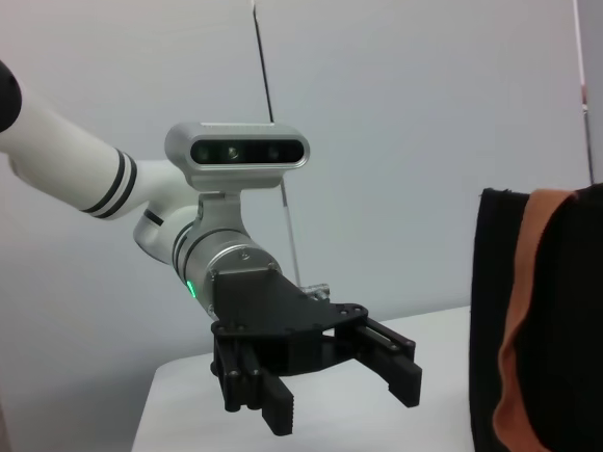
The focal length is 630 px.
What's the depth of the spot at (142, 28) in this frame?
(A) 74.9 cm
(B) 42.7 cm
A
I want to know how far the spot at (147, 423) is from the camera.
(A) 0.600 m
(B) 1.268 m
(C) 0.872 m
A
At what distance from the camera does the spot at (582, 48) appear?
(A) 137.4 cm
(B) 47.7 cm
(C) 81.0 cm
C
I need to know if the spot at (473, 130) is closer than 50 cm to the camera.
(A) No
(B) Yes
A
